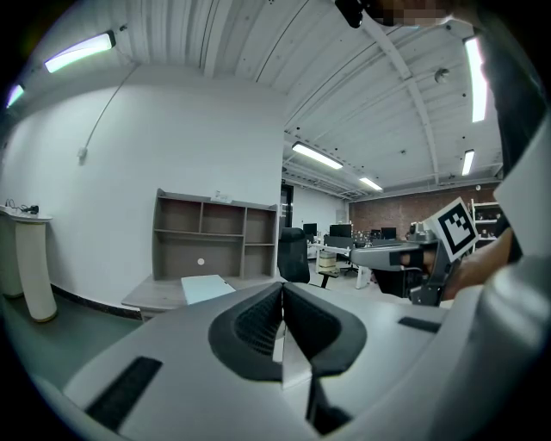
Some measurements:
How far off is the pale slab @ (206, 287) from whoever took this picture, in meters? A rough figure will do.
0.6
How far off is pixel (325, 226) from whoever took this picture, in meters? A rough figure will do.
4.9
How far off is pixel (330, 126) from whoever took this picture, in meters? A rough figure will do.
1.9
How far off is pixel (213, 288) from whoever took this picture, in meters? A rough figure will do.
0.6
